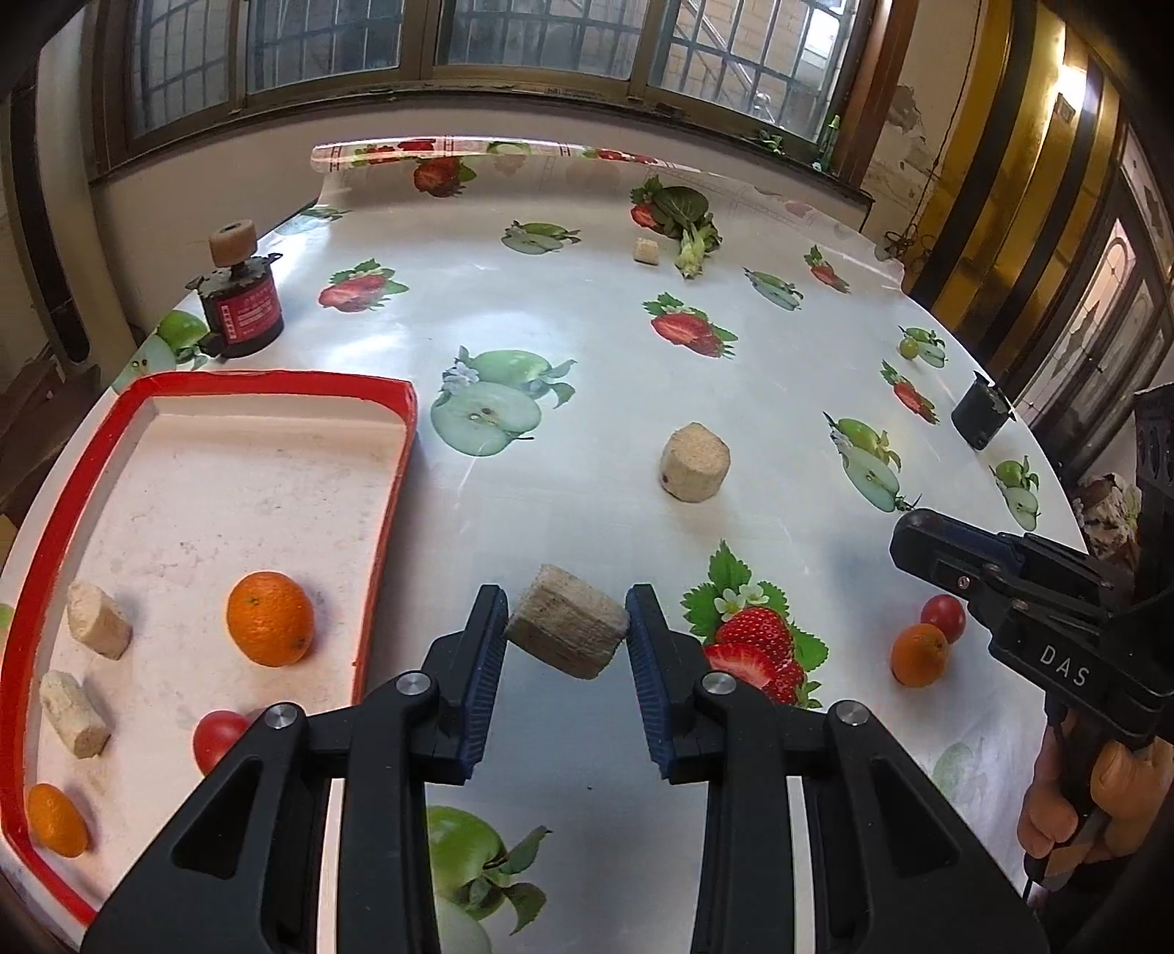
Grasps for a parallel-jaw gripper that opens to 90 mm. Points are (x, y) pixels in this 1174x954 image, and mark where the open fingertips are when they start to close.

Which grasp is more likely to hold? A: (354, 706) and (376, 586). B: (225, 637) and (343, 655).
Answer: B

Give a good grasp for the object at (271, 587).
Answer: [[242, 683], [324, 578]]

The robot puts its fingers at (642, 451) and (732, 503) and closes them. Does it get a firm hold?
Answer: Yes

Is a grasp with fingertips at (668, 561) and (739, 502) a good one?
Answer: No

